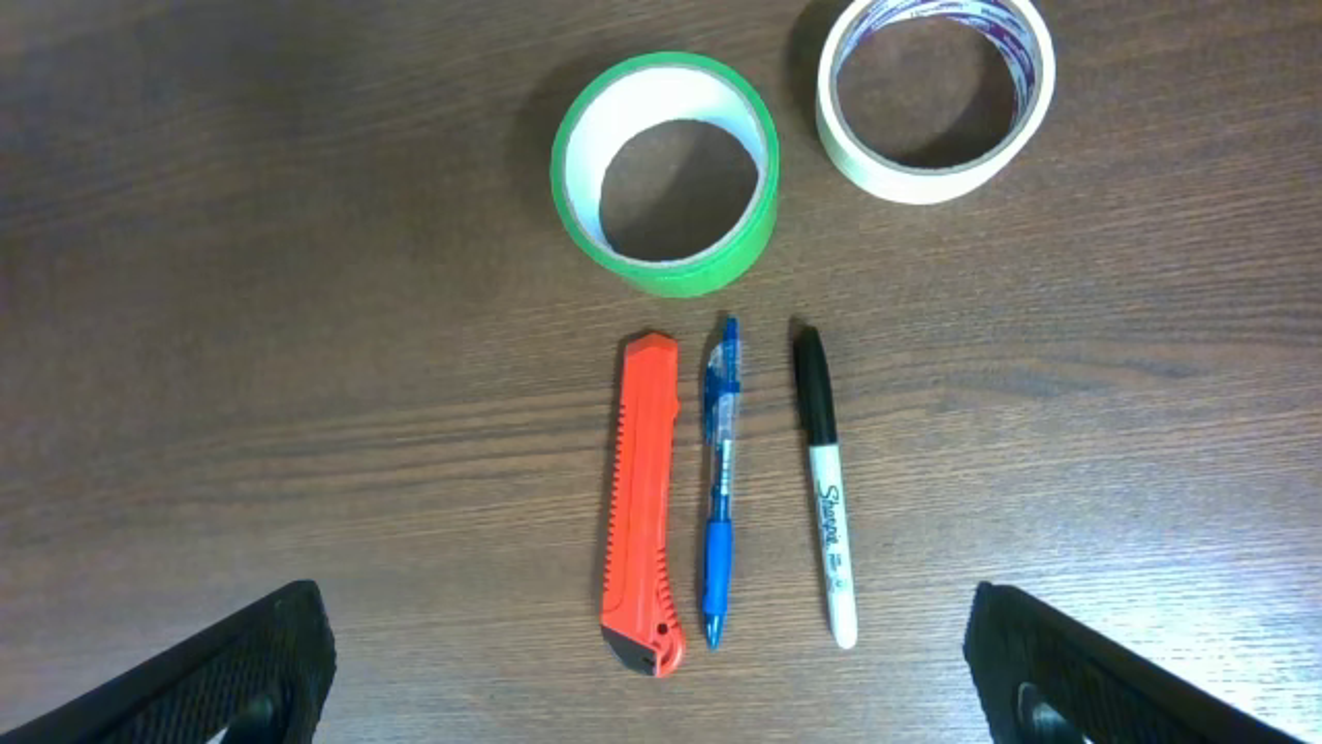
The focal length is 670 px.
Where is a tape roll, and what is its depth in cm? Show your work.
Location: (668, 85)
Opposite edges: (552, 174), (777, 174)
Apparent size = 777 − 552 = 225 px
Real size ≈ 8.8 cm
Depth = focal length × real size / apparent size = 670 × 8.8 / 225 = 26.2 cm
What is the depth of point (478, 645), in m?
0.32
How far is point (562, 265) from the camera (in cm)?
31.8
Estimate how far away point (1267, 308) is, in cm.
26.7
